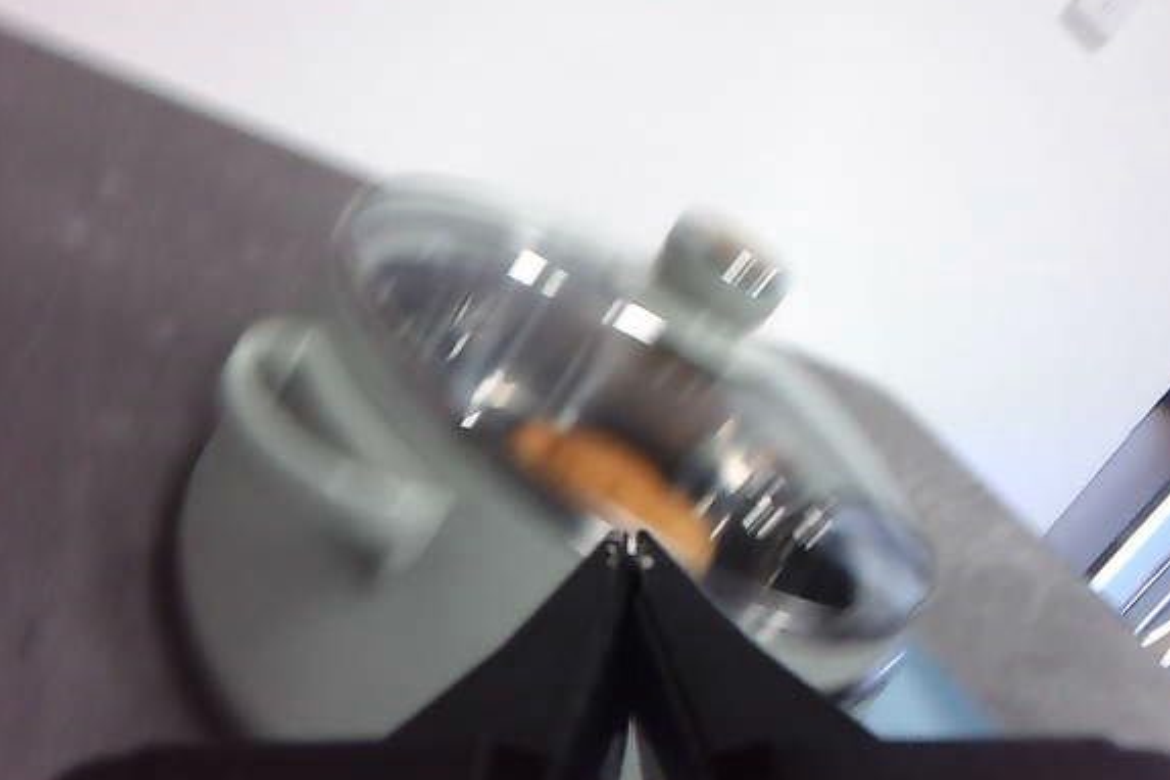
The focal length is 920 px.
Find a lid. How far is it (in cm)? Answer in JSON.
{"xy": [615, 384], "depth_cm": 38.3}
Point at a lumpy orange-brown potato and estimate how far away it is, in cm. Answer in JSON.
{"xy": [593, 466], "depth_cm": 34.3}
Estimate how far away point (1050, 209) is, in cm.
117.7
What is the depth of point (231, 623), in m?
0.28
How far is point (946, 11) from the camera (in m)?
0.94
